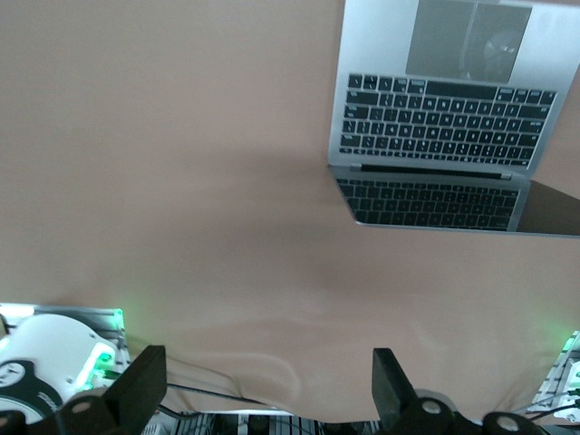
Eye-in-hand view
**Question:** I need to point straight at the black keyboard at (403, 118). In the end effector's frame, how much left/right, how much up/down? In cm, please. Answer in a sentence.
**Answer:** Aligning the claw with the black keyboard at (403, 118) in the tool frame takes 15.4 centimeters to the right and 17.1 centimeters up.

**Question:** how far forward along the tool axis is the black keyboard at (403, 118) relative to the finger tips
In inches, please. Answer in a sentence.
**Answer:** Along the tool axis, the black keyboard at (403, 118) sits beyond the tool tip by 12.2 inches.

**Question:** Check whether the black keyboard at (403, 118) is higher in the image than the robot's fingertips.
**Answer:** Yes.

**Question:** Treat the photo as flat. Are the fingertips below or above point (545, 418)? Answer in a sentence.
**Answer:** In the photo, the fingertips are above point (545, 418).

